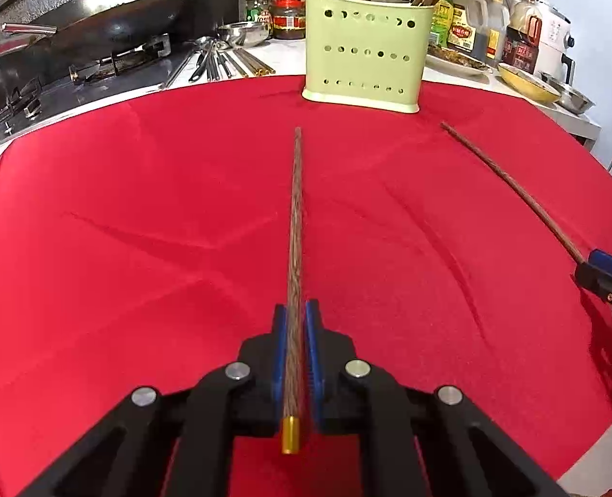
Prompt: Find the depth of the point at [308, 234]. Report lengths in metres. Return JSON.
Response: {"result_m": 0.181}

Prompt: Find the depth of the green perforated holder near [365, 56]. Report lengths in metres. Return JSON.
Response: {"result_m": 0.270}

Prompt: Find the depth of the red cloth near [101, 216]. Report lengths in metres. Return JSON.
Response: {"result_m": 0.187}

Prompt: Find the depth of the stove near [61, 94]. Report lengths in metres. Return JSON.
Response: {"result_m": 0.421}

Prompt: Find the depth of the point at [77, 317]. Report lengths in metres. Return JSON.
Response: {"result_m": 0.134}

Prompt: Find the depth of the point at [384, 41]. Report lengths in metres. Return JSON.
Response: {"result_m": 0.252}

